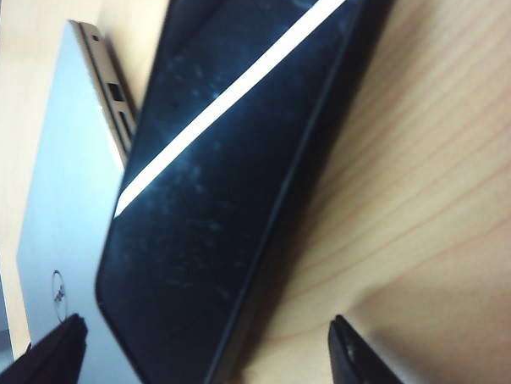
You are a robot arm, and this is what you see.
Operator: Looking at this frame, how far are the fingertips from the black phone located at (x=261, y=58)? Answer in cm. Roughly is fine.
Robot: 7 centimetres
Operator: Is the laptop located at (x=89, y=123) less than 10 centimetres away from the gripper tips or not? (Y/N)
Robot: N
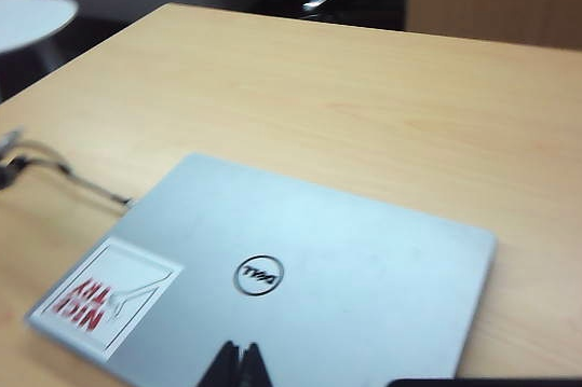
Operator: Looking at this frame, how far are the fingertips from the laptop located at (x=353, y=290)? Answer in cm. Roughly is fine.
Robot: 29 centimetres
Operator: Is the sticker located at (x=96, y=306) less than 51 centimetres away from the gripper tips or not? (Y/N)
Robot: Y
